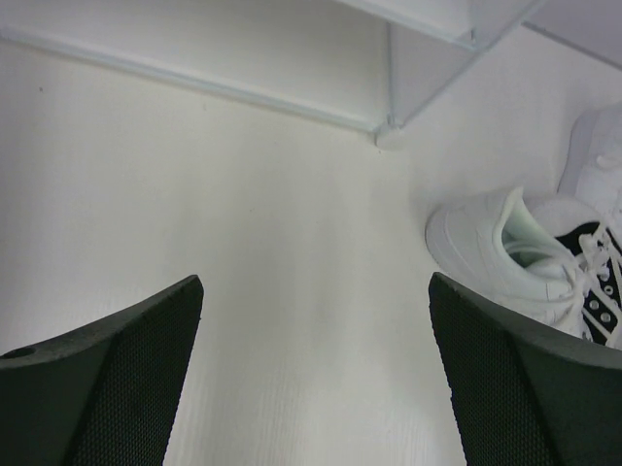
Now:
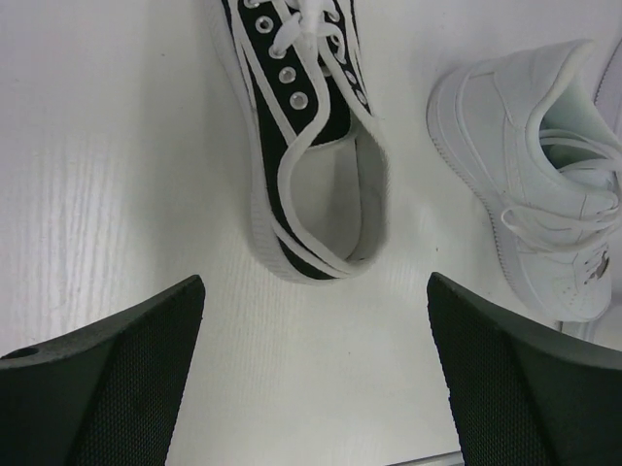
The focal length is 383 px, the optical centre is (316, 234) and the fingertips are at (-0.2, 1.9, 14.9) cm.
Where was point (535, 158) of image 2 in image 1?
[505, 260]
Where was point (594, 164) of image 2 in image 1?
[547, 262]
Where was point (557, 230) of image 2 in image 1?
[537, 313]
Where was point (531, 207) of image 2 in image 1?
[513, 297]
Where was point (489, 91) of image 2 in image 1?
[464, 219]
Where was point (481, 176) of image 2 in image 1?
[473, 279]
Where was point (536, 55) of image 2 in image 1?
[487, 196]
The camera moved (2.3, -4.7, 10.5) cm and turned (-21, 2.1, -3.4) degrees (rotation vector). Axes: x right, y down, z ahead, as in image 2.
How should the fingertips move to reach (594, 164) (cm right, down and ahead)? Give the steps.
Match in image 1: (547, 262)
Lens distortion: small
Without the rotation = (547, 262) rotated by (21, -2.1, 3.4) degrees = (538, 133)
Parallax in x = 538 − 594 = -56 px
Pixels from centre = 538 − 316 = 222 px
Depth = (focal length × move right − pixels from centre × move ahead) / parallax = (383 × 2.3 − 222 × 10.5) / (-56) = (880.9 − 2331) / (-56) = -1450.1 / (-56) = 25.9 cm
Right of the camera ≈ 19.1 cm
Down from the camera ≈ -4.8 cm
Offset = (right, down, depth) − fingertips = (19.1, -4.8, 25.9) − (-0.2, 1.9, 14.9) = (19.3, -6.7, 11.0) cm
Between the fingers? no
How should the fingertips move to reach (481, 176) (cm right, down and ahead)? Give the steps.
Match in image 1: (473, 279)
Lens distortion: small, but the parallax is too slight for a reliable depth
Depth ≈ 30.4 cm
Right of the camera = (x − centre x) × depth / focal length = (481 − 316) × 30.4 / 383 = 13.1 cm
Down from the camera = (y − centre y) × depth / focal length = (176 − 234) × 30.4 / 383 = -4.6 cm
Offset = (right, down, depth) − fingertips = (13.1, -4.6, 30.4) − (-0.2, 1.9, 14.9) = (13.3, -6.5, 15.5) cm
Between the fingers? no
